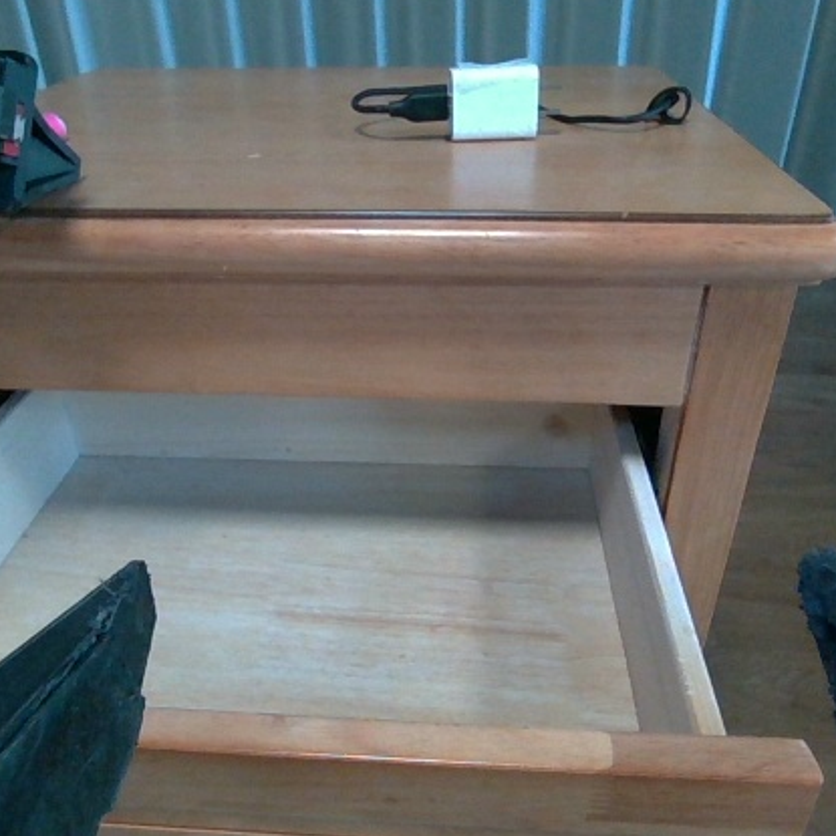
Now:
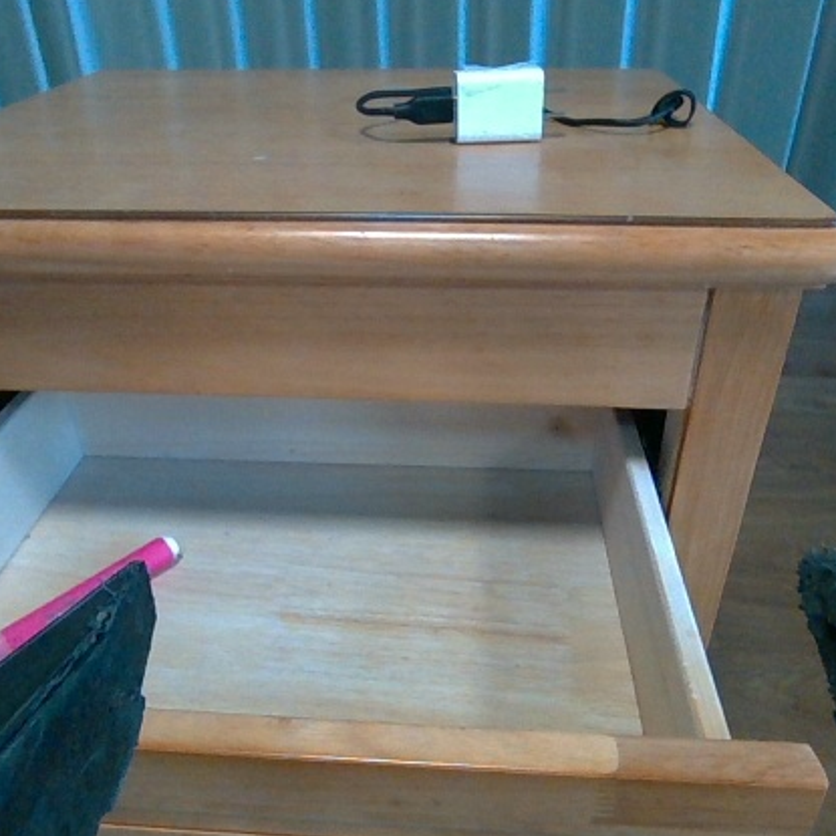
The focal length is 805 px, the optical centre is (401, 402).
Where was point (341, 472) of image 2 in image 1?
[338, 470]
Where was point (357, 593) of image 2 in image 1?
[354, 591]
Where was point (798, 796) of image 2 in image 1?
[793, 792]
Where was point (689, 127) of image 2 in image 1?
[685, 124]
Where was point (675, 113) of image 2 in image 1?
[671, 110]
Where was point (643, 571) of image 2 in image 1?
[639, 568]
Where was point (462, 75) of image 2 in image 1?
[457, 73]
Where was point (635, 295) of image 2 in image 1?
[630, 291]
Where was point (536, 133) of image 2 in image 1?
[532, 131]
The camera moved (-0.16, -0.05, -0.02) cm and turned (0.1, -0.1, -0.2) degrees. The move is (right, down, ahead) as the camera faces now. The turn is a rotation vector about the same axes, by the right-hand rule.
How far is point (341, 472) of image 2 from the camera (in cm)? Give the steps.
Same point in image 1: (338, 470)
Lens distortion: small
Without the rotation = (338, 470) rotated by (-0.1, 0.1, 0.2) degrees = (339, 471)
Shift in x = 339 - 341 = -2 px, too small to triangulate
Estimated depth: about 51.6 cm
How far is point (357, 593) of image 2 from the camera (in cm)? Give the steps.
Same point in image 1: (354, 591)
Lens distortion: small
Without the rotation = (354, 591) rotated by (-0.1, 0.1, 0.2) degrees = (355, 592)
Shift in x = 355 - 357 = -2 px, too small to triangulate
Estimated depth: about 42.7 cm
